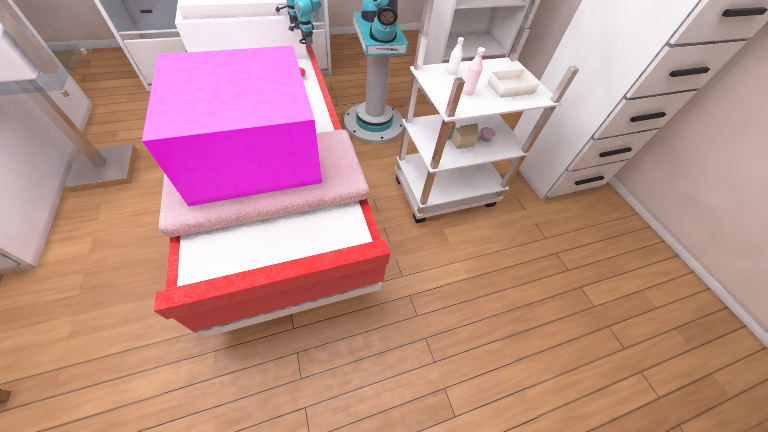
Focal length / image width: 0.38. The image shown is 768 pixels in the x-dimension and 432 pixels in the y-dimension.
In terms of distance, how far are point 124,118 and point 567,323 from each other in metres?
3.661

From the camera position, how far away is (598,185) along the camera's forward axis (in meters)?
2.551

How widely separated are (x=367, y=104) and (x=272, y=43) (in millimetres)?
816

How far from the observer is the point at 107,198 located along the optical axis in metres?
2.096

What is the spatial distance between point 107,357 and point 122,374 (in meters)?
0.131

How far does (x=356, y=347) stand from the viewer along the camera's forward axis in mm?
1672

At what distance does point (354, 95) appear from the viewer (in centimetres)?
303.3

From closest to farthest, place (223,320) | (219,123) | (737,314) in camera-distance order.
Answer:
(219,123) → (223,320) → (737,314)

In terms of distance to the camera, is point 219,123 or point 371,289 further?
point 371,289

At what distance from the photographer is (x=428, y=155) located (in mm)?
1807

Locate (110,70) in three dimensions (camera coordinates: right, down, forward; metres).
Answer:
(-2.619, -1.393, 2.940)

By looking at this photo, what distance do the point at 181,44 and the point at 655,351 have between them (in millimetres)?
4055

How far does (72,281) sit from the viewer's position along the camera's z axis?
68.96 inches

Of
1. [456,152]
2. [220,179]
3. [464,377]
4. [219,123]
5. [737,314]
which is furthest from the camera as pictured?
[737,314]

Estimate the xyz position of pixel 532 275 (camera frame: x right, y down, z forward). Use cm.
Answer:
(97.8, 39.2, 202.1)

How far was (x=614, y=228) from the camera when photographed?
2.314 meters

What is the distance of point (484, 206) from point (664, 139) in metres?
1.312

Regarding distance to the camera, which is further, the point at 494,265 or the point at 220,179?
the point at 494,265

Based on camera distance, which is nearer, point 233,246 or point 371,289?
point 233,246

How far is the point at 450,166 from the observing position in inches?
69.61

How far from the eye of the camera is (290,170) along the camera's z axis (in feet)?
4.551

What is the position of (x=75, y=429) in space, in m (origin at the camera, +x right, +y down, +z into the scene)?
(-1.380, 0.955, 1.373)

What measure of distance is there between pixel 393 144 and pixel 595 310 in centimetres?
188.2
